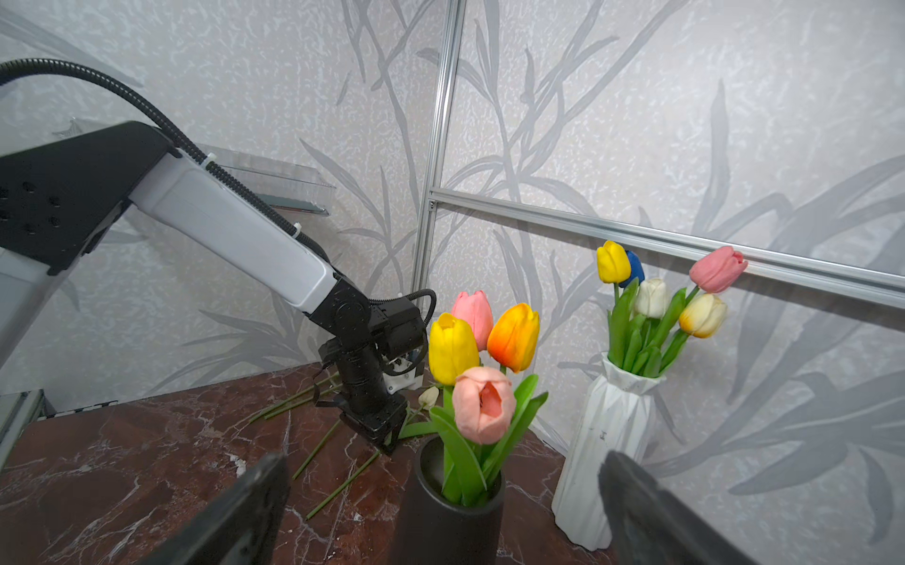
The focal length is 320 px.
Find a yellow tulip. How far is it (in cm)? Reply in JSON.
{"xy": [454, 358], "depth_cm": 20.3}
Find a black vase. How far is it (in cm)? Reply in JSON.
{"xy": [444, 532], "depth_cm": 21.2}
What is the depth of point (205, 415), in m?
0.532
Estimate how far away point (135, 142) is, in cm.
23.1
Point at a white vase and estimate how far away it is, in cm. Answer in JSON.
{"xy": [617, 415], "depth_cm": 38.1}
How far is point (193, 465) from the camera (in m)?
0.445
